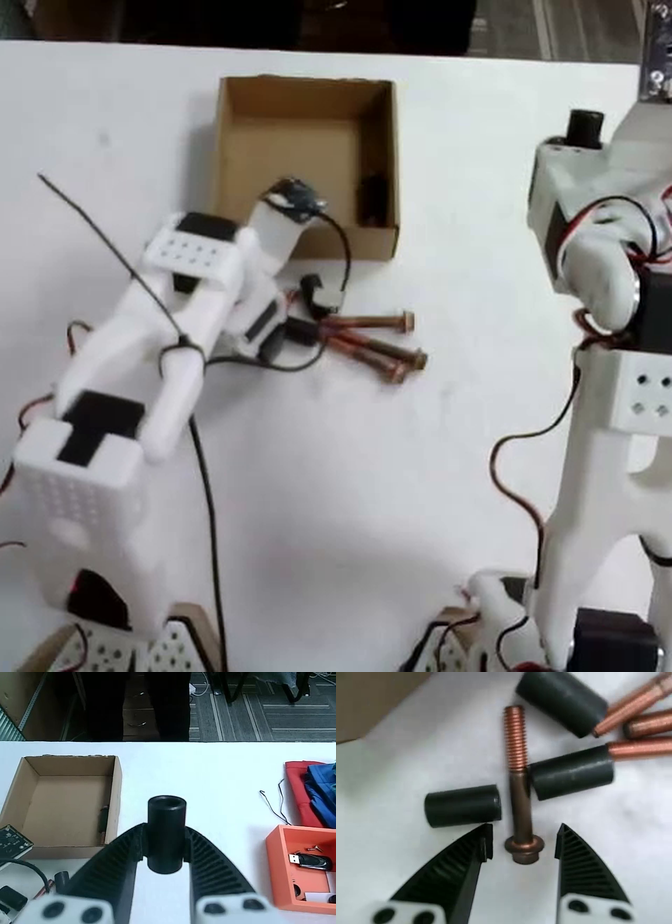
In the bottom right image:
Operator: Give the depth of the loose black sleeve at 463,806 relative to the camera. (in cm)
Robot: 11.5 cm
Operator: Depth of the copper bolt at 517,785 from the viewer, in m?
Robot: 0.116 m
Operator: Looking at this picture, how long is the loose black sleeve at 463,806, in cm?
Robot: 3.8 cm
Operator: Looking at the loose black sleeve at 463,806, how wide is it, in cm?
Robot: 1.8 cm
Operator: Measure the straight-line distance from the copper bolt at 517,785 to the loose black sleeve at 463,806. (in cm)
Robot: 2.8 cm
